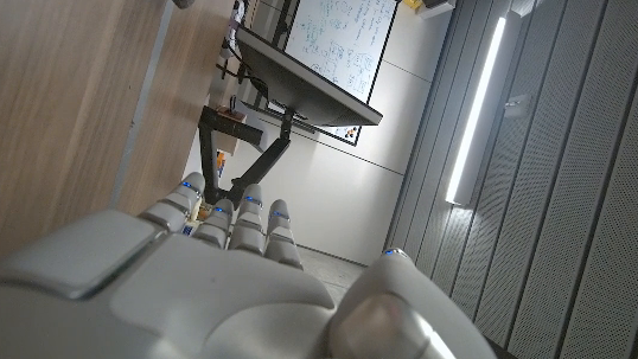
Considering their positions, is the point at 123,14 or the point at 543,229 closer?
the point at 123,14

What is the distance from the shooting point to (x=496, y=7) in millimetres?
2111

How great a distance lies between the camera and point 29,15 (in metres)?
0.121

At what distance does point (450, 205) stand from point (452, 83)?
1007mm

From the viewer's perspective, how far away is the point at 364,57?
2070mm

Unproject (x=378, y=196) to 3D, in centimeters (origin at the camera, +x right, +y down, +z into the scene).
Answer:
(54.7, 14.6, 248.7)

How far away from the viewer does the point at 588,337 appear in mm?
1090

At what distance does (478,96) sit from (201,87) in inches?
74.78

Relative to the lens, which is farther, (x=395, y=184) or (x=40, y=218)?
(x=395, y=184)

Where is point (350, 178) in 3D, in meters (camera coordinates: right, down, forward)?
(0.278, -0.007, 2.428)

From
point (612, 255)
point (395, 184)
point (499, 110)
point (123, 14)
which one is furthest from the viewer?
point (395, 184)

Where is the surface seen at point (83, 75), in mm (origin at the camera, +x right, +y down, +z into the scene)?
(-158, -65, 167)

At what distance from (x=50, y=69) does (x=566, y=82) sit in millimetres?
1989

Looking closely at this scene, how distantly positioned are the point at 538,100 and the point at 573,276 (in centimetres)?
88.9

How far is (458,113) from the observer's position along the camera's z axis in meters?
2.143

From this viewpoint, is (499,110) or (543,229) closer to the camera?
(543,229)

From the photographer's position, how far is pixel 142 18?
21.6cm

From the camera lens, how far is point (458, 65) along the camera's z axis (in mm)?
2312

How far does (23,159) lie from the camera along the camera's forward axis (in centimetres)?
13.8

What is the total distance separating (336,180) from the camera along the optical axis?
2.402m

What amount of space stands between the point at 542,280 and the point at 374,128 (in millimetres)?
1549

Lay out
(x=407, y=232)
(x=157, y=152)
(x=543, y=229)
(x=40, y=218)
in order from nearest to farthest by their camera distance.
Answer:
(x=40, y=218) < (x=157, y=152) < (x=543, y=229) < (x=407, y=232)

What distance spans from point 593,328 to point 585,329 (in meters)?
0.026
